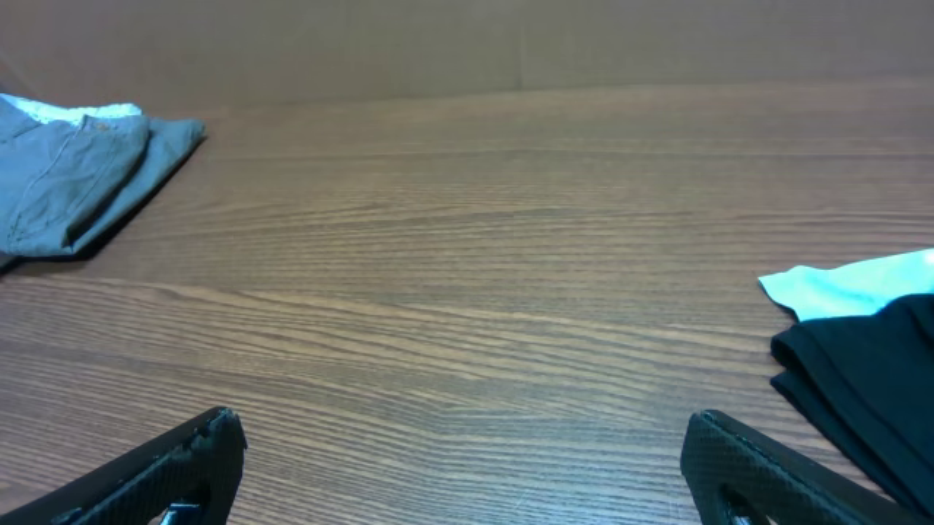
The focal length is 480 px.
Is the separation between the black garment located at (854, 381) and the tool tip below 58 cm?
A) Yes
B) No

A

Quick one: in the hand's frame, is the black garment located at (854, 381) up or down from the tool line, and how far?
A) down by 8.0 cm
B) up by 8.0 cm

A

